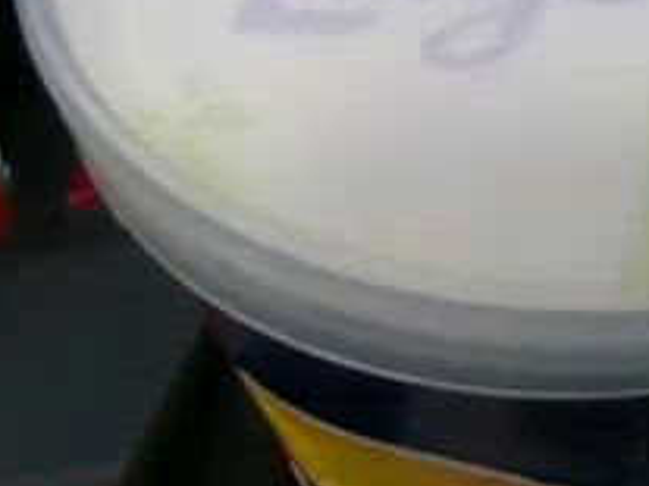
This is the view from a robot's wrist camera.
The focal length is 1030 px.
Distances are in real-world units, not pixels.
A straight line from the spot at (79, 396) to the spot at (105, 233) would be 4.2 in long.
Going straight from the spot at (23, 406) to the spot at (4, 199) covers 6.1 in.
The z-distance from the camera to the spot at (23, 406) is 16.6 in.
The distance between the lens and the spot at (105, 233) is 19.6 in.
